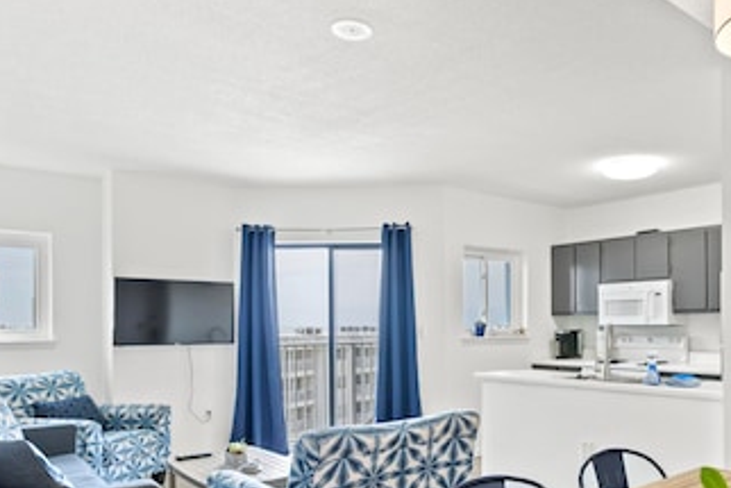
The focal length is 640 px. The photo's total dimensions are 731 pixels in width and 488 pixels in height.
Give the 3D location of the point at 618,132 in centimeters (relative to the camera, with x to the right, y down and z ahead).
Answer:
(165, -72, 406)

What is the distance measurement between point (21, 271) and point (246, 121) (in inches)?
107

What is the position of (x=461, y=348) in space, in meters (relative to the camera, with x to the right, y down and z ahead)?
(0.92, 0.98, 5.88)

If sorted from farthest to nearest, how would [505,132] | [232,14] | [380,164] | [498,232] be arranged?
[498,232] → [380,164] → [505,132] → [232,14]

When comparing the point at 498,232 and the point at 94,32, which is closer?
the point at 94,32

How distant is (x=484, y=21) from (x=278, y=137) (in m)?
2.13

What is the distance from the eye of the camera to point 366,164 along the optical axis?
521cm

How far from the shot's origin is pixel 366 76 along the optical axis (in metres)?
3.39

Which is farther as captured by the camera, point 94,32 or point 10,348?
point 10,348

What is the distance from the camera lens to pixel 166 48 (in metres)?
3.23

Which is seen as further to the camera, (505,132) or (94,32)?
(505,132)

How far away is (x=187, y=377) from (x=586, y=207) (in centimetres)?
418

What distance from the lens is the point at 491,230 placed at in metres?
6.18

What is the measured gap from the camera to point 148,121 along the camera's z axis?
4.32 metres

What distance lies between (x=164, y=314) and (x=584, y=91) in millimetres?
3880

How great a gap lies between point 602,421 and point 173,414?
372 cm

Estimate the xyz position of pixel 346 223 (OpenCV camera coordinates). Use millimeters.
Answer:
(-124, -161, 6019)

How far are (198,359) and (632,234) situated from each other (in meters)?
4.16

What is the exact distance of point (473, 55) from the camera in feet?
9.99

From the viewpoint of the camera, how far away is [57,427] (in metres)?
4.26

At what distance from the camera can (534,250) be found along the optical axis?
6.48 meters

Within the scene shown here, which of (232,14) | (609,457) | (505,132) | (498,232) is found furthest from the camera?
(498,232)

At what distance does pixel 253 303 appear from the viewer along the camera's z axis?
5.87 metres
